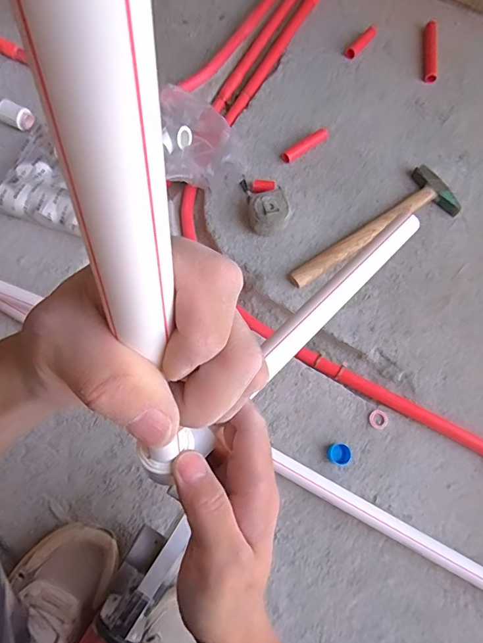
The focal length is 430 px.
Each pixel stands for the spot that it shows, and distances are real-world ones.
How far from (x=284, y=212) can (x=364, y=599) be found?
1.764 feet

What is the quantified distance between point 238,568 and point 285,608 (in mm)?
386

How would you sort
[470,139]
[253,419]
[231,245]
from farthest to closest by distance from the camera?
[470,139] → [231,245] → [253,419]

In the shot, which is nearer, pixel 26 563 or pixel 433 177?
pixel 26 563

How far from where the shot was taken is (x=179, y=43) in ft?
2.56

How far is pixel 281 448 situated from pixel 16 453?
35.6cm

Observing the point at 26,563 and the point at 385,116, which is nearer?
the point at 26,563

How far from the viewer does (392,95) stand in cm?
76.8

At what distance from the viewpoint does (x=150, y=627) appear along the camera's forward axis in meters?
0.48

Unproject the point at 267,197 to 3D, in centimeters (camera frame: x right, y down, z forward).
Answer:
(4.0, -18.9, 65.2)

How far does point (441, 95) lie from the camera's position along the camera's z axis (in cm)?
76.5

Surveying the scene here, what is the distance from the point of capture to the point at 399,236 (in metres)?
0.42

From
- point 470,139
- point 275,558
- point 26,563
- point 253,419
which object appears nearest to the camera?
point 253,419

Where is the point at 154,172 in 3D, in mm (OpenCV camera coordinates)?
(-22, -38, 110)

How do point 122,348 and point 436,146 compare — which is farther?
point 436,146

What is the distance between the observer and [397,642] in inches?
20.90

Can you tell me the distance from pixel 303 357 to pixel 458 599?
14.37 inches

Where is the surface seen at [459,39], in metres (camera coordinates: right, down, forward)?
(0.408, -0.528, 0.801)

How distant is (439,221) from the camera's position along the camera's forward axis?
69.9cm

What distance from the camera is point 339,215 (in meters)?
0.70

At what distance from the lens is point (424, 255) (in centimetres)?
68.1

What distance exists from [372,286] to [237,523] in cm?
49.8

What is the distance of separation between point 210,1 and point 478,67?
0.51m
